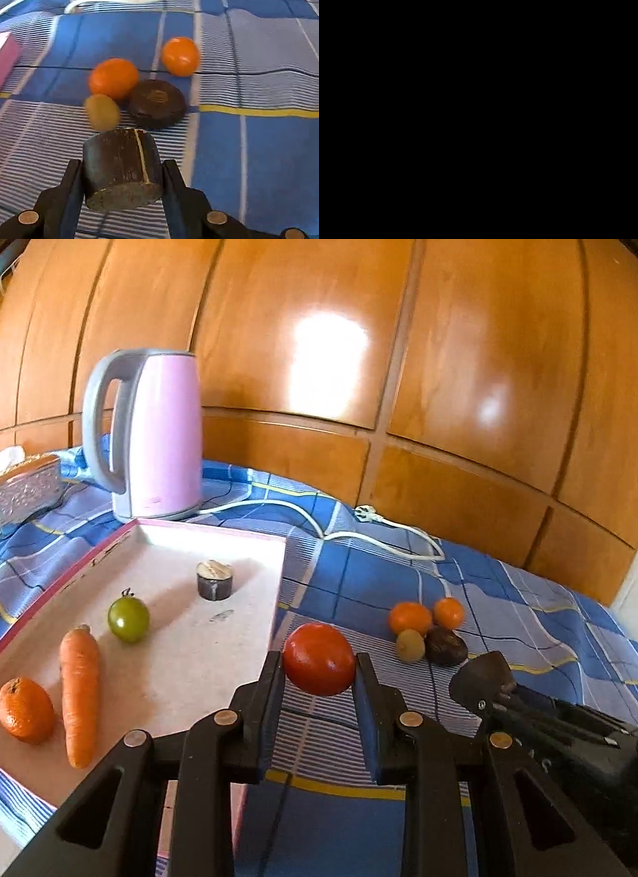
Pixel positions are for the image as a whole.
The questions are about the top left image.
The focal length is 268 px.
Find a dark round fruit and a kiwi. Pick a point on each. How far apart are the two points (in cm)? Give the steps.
Dark round fruit: at (157, 103), depth: about 19.2 cm
Kiwi: at (102, 112), depth: about 19.4 cm
Difference in the image plane: about 4.0 cm
Depth difference = 19.4 - 19.2 = 0.2 cm
Straight-line distance = sqrt(difference in the image plane^2 + depth difference^2) = sqrt(4.0^2 + 0.2^2) = 4.0 cm
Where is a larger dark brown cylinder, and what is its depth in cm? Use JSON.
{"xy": [121, 169], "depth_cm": 10.3}
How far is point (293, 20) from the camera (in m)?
0.27
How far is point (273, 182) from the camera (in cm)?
14.4
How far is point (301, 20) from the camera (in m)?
0.27
